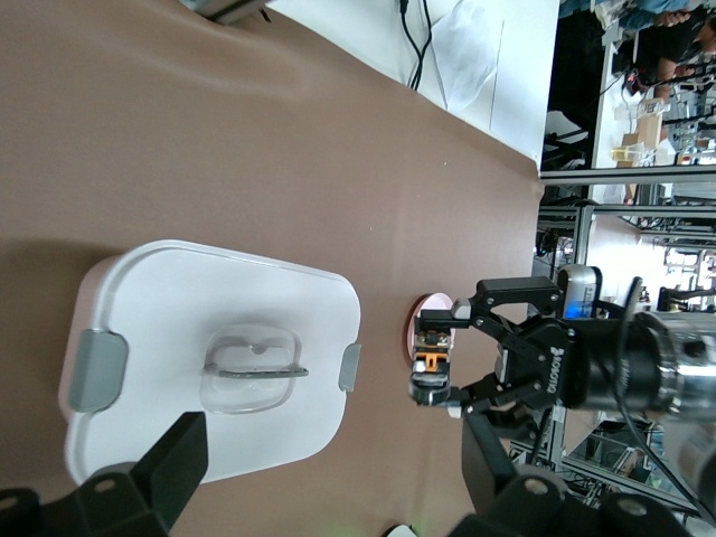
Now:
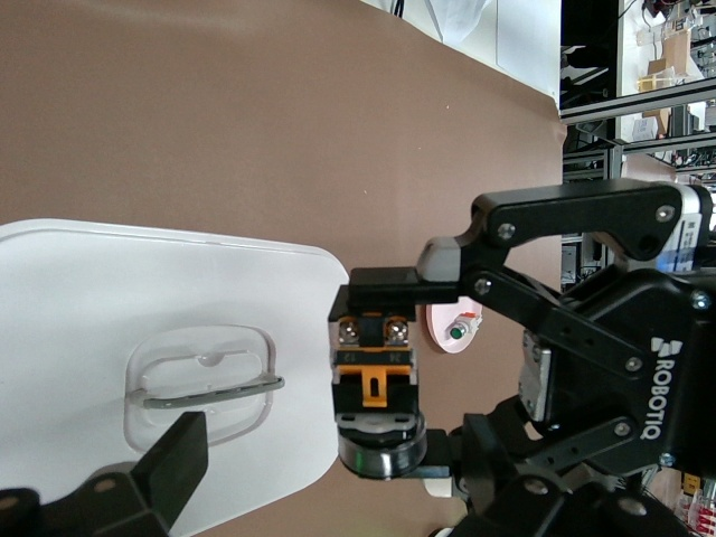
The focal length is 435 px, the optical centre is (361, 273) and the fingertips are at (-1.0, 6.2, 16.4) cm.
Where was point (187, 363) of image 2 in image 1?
[243, 349]
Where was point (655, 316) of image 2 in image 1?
[551, 338]
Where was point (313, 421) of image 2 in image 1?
[319, 406]
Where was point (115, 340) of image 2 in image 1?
[202, 328]
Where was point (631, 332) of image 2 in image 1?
[542, 344]
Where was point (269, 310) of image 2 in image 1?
[300, 318]
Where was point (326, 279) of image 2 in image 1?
[341, 298]
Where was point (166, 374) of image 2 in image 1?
[229, 355]
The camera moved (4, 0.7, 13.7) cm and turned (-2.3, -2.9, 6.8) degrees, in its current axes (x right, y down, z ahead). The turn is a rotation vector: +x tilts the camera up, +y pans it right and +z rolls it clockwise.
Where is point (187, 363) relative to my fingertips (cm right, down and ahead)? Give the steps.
Match in image 1: (243, 349)
Lens distortion: small
Corrected for the turn = (243, 349) rotated by (2.3, 2.9, -6.8) degrees = (276, 342)
Disparity in x = 276 - 187 = 89 px
Pixels from centre = 276 - 361 = -85 px
Depth = (focal length * move right - pixels from centre * move ahead) / disparity = (435 * 4 - (-85) * 13.7) / 89 = (1740 - (-1164.5)) / 89 = 2904.5 / 89 = 32.6 cm
Right of the camera = (x - centre x) * depth / focal length = (187 - 361) * 32.6 / 435 = -13.0 cm
Down from the camera = (y - centre y) * depth / focal length = (363 - 273) * 32.6 / 435 = 6.7 cm
From the fingertips = (right, down, depth) - fingertips = (-13.0, 6.7, 32.6) - (-1.0, 6.2, 16.4) = (-12.0, 0.5, 16.2) cm
Is that point where the fingertips would close? no
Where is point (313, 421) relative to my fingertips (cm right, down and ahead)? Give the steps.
Match in image 1: (319, 406)
Lens distortion: small
Corrected for the turn = (319, 406) rotated by (2.3, 2.9, -6.8) degrees = (356, 390)
Disparity in x = 356 - 313 = 43 px
Pixels from centre = 356 - 361 = -5 px
Depth = (focal length * move right - pixels from centre * move ahead) / disparity = (435 * 4 - (-5) * 13.7) / 43 = (1740 - (-68.5)) / 43 = 1808.5 / 43 = 42.1 cm
Right of the camera = (x - centre x) * depth / focal length = (313 - 361) * 42.1 / 435 = -4.6 cm
Down from the camera = (y - centre y) * depth / focal length = (421 - 273) * 42.1 / 435 = 14.3 cm
From the fingertips = (right, down, depth) - fingertips = (-4.6, 14.3, 42.1) - (-1.0, 6.2, 16.4) = (-3.6, 8.1, 25.7) cm
Is that point where the fingertips would close? no
